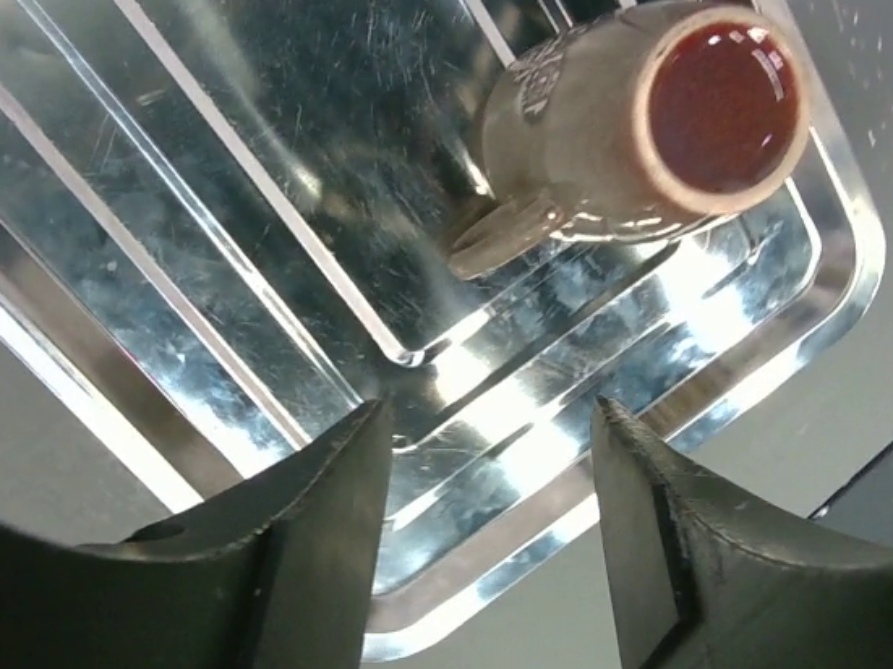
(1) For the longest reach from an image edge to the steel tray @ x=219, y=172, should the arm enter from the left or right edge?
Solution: Right.
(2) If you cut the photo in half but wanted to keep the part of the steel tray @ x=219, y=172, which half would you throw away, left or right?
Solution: Right.
